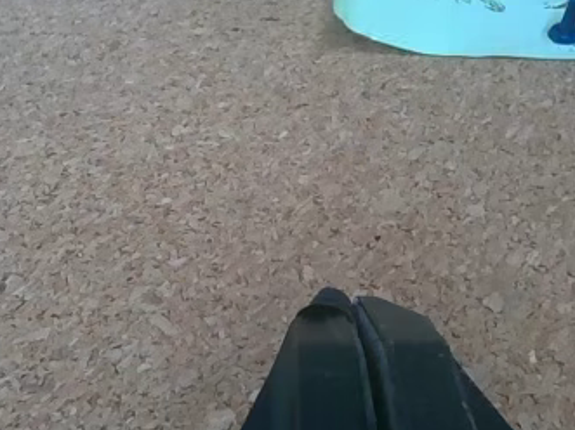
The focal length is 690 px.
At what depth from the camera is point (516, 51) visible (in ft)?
0.55

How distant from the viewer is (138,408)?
0.10m

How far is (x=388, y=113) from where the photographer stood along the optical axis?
150mm

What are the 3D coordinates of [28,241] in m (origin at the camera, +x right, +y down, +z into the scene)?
(-0.046, 0.005, 0.122)

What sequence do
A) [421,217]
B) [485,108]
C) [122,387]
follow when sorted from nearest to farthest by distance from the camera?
1. [122,387]
2. [421,217]
3. [485,108]

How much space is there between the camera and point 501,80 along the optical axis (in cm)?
15.9

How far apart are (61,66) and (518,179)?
0.11 meters

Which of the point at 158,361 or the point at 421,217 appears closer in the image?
the point at 158,361

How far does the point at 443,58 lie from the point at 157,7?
7.6cm

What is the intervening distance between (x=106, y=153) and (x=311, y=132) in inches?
1.67

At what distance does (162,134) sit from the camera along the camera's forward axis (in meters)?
0.14

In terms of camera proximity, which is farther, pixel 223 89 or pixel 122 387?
pixel 223 89

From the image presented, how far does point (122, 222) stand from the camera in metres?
0.13

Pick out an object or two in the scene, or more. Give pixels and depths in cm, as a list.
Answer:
- cork board (4, 274): 11.7 cm
- blue pushpin (570, 13): 16.8 cm

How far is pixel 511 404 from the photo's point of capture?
0.10 metres

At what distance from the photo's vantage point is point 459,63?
0.16 m

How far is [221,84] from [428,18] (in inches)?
2.28

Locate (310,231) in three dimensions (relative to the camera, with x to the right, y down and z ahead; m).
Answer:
(0.004, 0.003, 0.124)
